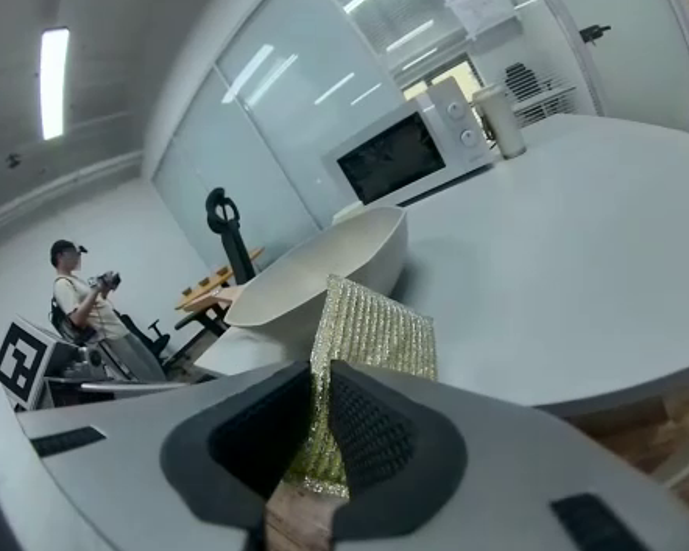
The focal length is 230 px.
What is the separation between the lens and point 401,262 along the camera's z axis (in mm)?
293

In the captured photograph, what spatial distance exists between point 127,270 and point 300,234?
246.5 centimetres

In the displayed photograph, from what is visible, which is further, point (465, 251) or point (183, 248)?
point (183, 248)

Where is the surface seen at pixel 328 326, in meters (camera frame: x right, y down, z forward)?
(-0.008, 0.027, 0.124)

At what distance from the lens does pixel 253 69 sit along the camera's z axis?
1329 millimetres

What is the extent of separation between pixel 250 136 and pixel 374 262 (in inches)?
79.65

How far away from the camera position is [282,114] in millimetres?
1478

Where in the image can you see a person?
(83, 288)

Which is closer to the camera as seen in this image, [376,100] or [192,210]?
[376,100]

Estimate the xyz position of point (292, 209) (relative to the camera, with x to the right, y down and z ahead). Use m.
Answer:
(-0.449, -0.571, 1.942)

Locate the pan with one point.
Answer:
[317,262]

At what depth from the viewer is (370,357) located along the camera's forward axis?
12.7 cm

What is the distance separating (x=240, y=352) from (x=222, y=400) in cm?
38.2

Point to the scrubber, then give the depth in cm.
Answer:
(365, 341), 12.8 cm

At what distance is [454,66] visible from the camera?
0.968 metres

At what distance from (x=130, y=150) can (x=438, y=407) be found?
427.8 centimetres

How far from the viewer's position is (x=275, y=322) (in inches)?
9.19

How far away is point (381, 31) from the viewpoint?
0.956m

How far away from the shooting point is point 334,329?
0.407 ft

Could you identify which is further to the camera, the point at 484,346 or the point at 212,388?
the point at 484,346
